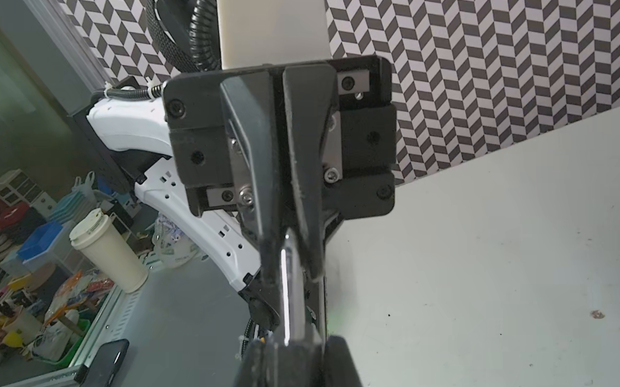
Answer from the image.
- distance the shiny silver lock at (285, 293) to the surface at (228, 239): 40.4 cm.
- lens-to-surface at (488, 87) distance: 67.4 cm.
- depth at the shiny silver lock at (285, 293): 8.5 cm.
- the surface at (288, 102) depth (from camera): 11.5 cm.
- the surface at (164, 203) z-depth: 45.5 cm.
